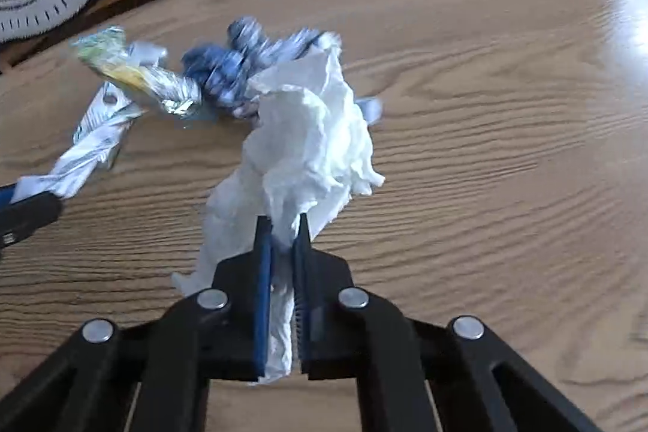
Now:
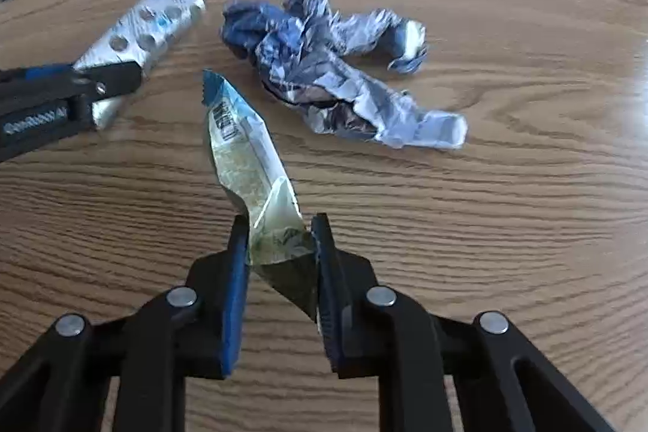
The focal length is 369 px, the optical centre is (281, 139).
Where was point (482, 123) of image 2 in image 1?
[397, 100]
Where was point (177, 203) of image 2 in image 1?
[172, 206]
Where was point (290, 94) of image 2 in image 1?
[237, 112]
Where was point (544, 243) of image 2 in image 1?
[462, 183]
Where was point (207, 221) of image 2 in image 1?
[195, 214]
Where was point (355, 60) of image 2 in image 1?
hidden
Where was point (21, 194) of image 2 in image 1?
[52, 228]
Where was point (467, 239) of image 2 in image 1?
[391, 191]
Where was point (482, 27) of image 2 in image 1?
[396, 20]
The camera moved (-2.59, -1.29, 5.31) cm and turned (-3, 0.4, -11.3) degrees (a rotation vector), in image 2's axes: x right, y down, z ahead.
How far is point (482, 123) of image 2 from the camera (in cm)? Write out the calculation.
Same point in image 1: (397, 100)
Lens distortion: too large to triangulate
Estimated depth: about 16.3 cm
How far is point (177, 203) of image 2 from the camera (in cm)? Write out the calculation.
Same point in image 1: (172, 206)
Lens distortion: small
Corrected for the turn = (172, 206) rotated by (3, -0.4, 11.3) degrees = (161, 164)
Disparity in y = 164 - 203 = -39 px
Pixels from centre = 164 - 139 = 25 px
Depth = (focal length * move down - pixels from centre * move ahead) / disparity = (369 * (-1.29) - 25 * 5.31) / (-39) = (-476.01 - 132.75) / (-39) = -608.76 / (-39) = 15.6 cm
